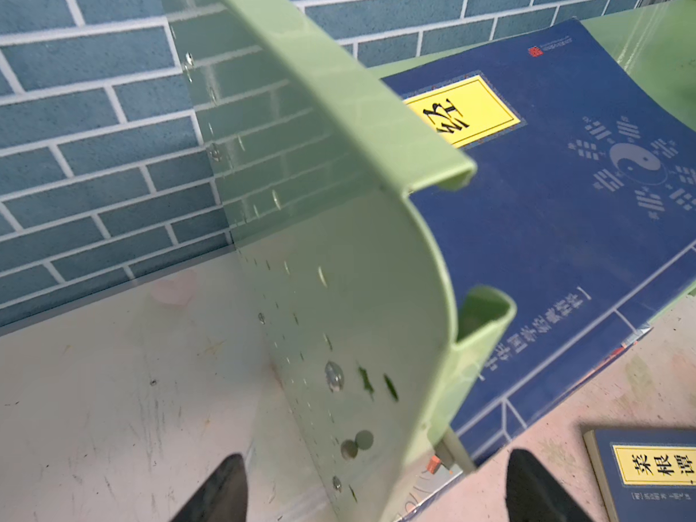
1. If the robot picked up the yellow label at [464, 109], which horizontal direction would it need to carry it to reach the large book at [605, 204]?
Right
2. Relative to the photo, should the yellow label be pushed down or up so it arrives at the large book?
Down
